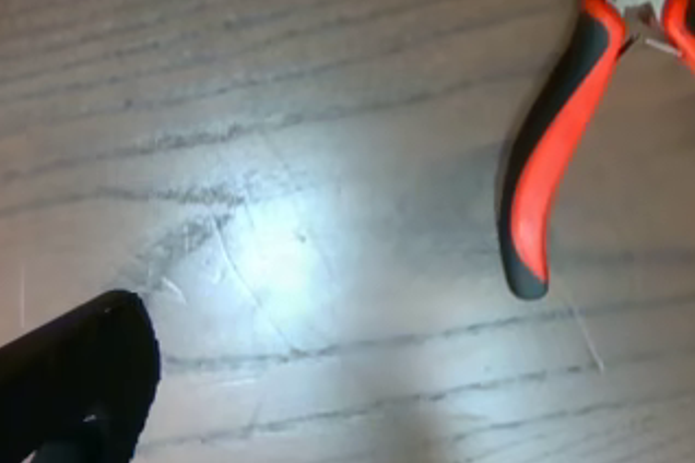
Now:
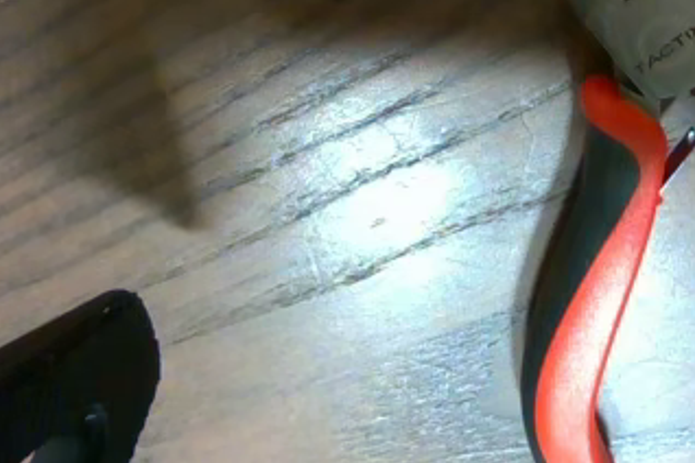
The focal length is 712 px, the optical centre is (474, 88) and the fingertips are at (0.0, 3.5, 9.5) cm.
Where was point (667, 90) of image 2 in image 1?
[630, 0]
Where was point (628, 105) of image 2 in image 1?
[607, 3]
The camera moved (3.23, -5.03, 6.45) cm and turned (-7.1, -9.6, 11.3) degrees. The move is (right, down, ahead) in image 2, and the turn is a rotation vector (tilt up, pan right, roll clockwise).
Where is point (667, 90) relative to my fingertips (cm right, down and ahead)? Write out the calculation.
Match in image 1: (630, 0)
Lens distortion: small
Without the rotation = (630, 0) rotated by (7.1, 9.6, -11.3) degrees = (735, -142)
Shift in y = -142 - 90 = -232 px
Pixels from centre = -142 - 88 = -230 px
Depth = (focal length × move down - pixels from centre × move ahead) / shift = (712 × (-5.03) - (-230) × 6.45) / (-232) = (-3581.36 - (-1483.5)) / (-232) = -2097.86 / (-232) = 9.0 cm
Right of the camera = (x - centre x) × depth / focal length = (667 - 474) × 9.0 / 712 = 2.4 cm
Down from the camera = (y - centre y) × depth / focal length = (90 - 88) × 9.0 / 712 = 0.0 cm
From the fingertips = (right, down, depth) - fingertips = (2.4, 0.0, 9.0) - (0.0, 3.5, 9.5) = (2.4, -3.5, -0.5) cm
If I closed now, would that point be between the fingertips? no
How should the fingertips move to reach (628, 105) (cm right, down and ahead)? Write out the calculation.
Match in image 1: (607, 3)
Lens distortion: small
Without the rotation = (607, 3) rotated by (7.1, 9.6, -11.3) degrees = (710, -133)
Shift in y = -133 - 105 = -238 px
Pixels from centre = -133 - 88 = -221 px
Depth = (focal length × move down - pixels from centre × move ahead) / shift = (712 × (-5.03) - (-221) × 6.45) / (-238) = (-3581.36 - (-1425.45)) / (-238) = -2155.91 / (-238) = 9.1 cm
Right of the camera = (x - centre x) × depth / focal length = (628 - 474) × 9.1 / 712 = 2.0 cm
Down from the camera = (y - centre y) × depth / focal length = (105 - 88) × 9.1 / 712 = 0.2 cm
From the fingertips = (right, down, depth) - fingertips = (2.0, 0.2, 9.1) - (0.0, 3.5, 9.5) = (2.0, -3.3, -0.4) cm
If I closed now, would that point be between the fingertips? no
